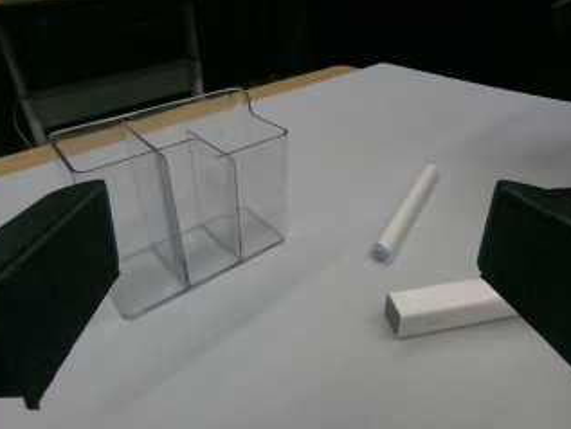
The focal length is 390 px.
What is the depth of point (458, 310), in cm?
21.5
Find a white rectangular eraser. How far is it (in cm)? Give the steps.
Location: (462, 303)
Opposite edges: (445, 283), (453, 327)
Size in pixels = sqrt((453 - 445)**2 + (327 - 283)**2) = 45 px
Real size ~ 2.5 cm
Distance = focal length * real size / size in pixels = 390 * 2.5 / 45 = 21.7 cm
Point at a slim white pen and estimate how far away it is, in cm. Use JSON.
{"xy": [398, 224], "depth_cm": 29.2}
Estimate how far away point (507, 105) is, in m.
0.516
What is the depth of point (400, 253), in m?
0.282
